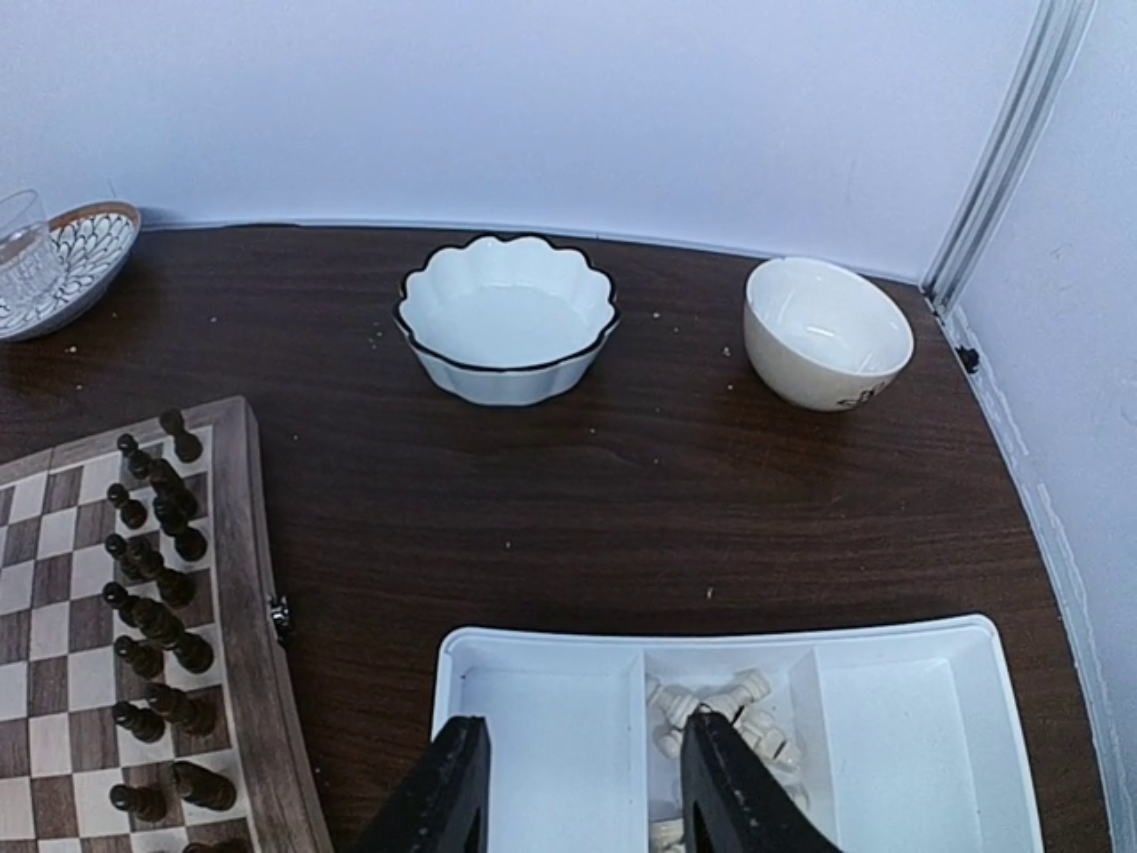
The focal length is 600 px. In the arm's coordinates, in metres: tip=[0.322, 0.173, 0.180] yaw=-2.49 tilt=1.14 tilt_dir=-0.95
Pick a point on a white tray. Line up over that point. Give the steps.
White tray: at (898, 711)
Spot straight below the gripper: (564, 817)
Offset right in the image ≈ 0.170 m
Offset up in the image ≈ 0.036 m
Image right, in the arm's axes = (cos(yaw), sin(yaw)) = (cos(-2.49), sin(-2.49)) = (-0.795, -0.606)
Image up, in the arm's axes = (-sin(yaw), cos(yaw)) = (0.606, -0.795)
Move = offset right × image right + offset up × image up = 0.170 × (-0.795, -0.606) + 0.036 × (0.606, -0.795) = (-0.113, -0.132) m
Target = tip + move = (0.322, 0.173) + (-0.113, -0.132) = (0.209, 0.041) m
Length of the move = √((-0.113)² + (-0.132)²) = 0.174 m
Lined up before the move (within 0.02 m)? 0.174 ≥ 0.02, so no
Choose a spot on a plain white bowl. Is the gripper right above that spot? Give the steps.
Plain white bowl: at (830, 342)
Spot straight below the gripper: (564, 817)
Offset right in the image ≈ 0.187 m
Offset up in the image ≈ 0.289 m
Image right, in the arm's axes = (cos(yaw), sin(yaw)) = (cos(-2.49), sin(-2.49)) = (-0.795, -0.606)
Image up, in the arm's axes = (-sin(yaw), cos(yaw)) = (0.606, -0.795)
Move = offset right × image right + offset up × image up = 0.187 × (-0.795, -0.606) + 0.289 × (0.606, -0.795) = (0.026, -0.343) m
Target = tip + move = (0.322, 0.173) + (0.026, -0.343) = (0.348, -0.170) m
Length of the move = √(0.026² + (-0.343)²) = 0.344 m
Lined up (within 0.02 m)? 0.344 ≥ 0.02, so no
